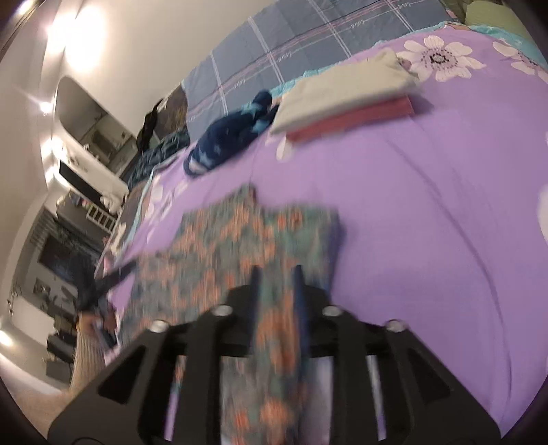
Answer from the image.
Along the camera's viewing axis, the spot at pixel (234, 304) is 9 centimeters out.
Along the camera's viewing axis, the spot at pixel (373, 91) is 20 centimeters out.
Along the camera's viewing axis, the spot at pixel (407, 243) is 12 centimeters out.
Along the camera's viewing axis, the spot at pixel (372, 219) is 16 centimeters out.
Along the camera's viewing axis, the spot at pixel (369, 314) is 12 centimeters out.
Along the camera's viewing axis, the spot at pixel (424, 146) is 15 centimeters out.
